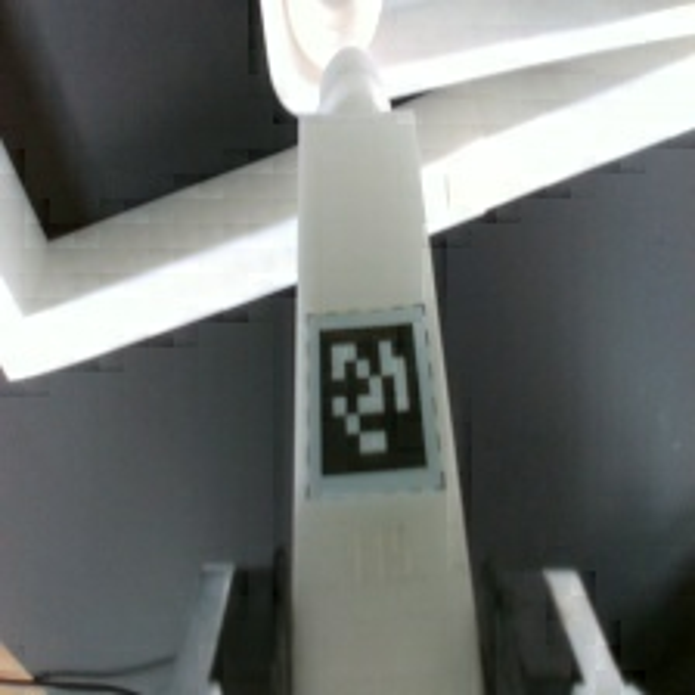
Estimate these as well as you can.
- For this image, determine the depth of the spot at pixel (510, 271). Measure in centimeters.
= 26.5
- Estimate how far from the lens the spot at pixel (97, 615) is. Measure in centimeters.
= 37.2
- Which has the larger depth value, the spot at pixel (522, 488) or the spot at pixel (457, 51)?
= spot at pixel (522, 488)
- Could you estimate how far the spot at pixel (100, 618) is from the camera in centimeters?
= 37.5
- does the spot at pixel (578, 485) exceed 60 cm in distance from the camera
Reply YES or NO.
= NO
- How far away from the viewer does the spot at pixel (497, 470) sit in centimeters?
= 33.7
